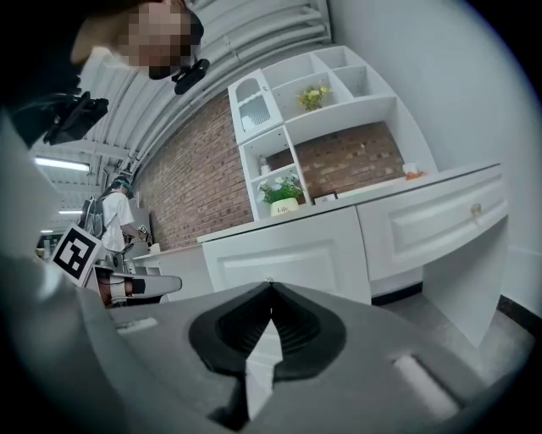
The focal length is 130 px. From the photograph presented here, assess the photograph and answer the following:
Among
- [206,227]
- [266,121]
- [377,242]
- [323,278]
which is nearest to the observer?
[377,242]

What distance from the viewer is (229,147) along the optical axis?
111.6cm

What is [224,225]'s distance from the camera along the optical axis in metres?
1.133

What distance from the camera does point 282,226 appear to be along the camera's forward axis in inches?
9.56

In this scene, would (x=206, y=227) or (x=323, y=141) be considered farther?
(x=206, y=227)

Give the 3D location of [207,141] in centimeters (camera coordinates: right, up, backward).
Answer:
(-71.9, 84.0, -122.4)

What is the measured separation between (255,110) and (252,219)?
781mm

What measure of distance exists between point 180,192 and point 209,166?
0.555 metres

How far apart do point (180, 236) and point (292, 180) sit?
1547 millimetres

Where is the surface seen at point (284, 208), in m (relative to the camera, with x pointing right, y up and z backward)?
(0.052, 0.031, -0.483)

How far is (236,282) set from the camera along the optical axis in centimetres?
29.5

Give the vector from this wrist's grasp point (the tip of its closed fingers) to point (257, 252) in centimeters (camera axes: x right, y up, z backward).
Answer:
(-2.2, -2.2, -16.0)

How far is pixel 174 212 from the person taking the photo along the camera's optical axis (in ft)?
4.679

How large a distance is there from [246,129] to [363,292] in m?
0.884

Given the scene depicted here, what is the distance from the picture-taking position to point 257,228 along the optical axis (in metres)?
0.264

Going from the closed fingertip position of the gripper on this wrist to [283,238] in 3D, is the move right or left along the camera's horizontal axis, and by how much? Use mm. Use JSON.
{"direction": "right", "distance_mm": 30}

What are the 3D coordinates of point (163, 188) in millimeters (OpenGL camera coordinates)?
(-1587, 421, -1542)

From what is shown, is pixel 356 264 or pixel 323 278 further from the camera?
pixel 323 278

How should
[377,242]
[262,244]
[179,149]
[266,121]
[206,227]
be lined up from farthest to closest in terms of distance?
[179,149] → [206,227] → [266,121] → [262,244] → [377,242]

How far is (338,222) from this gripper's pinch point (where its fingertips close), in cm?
16.4

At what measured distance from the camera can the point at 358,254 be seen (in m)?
0.194

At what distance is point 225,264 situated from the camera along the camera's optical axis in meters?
0.304

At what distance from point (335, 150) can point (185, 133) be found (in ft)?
6.221

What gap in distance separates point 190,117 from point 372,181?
228.2 cm

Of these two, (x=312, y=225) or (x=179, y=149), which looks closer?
(x=312, y=225)

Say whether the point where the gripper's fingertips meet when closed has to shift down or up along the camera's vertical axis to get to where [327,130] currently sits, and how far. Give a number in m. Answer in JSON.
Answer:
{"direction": "up", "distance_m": 0.625}

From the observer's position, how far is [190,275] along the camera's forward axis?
78.5cm
